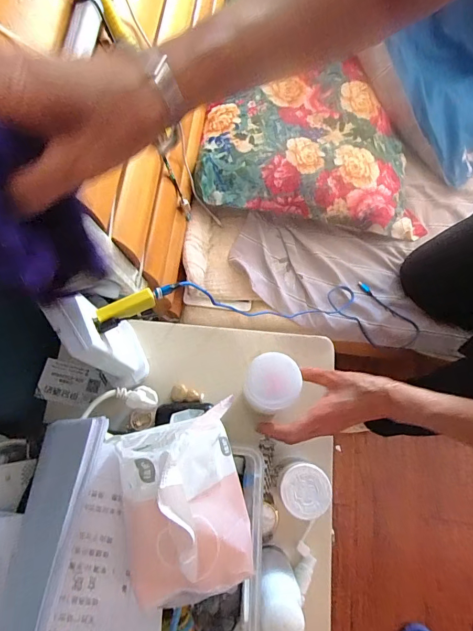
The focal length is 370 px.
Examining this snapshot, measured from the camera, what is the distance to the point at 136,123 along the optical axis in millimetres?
176

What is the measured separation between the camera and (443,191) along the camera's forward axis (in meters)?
0.80

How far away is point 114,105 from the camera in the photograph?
0.17m

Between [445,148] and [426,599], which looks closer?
[445,148]

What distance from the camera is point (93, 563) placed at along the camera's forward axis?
29.6 centimetres

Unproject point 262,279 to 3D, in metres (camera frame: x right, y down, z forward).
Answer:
(0.050, -0.071, 0.719)

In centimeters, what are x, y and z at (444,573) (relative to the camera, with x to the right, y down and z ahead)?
(53.5, 66.3, 98.1)

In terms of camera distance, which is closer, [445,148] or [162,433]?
[162,433]

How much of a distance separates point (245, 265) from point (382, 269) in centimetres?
27.2

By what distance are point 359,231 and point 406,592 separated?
922 millimetres

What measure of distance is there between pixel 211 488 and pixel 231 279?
18.99 inches

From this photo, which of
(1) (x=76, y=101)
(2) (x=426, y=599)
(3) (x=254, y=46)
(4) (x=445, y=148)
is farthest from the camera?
(2) (x=426, y=599)

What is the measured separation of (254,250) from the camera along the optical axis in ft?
2.42

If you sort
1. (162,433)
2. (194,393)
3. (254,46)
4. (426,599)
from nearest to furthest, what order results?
(254,46) < (162,433) < (194,393) < (426,599)

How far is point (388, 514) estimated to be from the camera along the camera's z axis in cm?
102.9

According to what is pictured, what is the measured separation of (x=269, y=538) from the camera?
437 mm

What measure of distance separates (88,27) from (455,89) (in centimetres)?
82.6

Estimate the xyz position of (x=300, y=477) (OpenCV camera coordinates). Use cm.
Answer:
(6.3, 16.1, 37.3)

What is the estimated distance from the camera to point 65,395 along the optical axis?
494 millimetres

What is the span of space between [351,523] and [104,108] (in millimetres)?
1142

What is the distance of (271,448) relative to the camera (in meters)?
0.48

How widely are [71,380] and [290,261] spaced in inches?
17.80

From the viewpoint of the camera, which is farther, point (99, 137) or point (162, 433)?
point (162, 433)
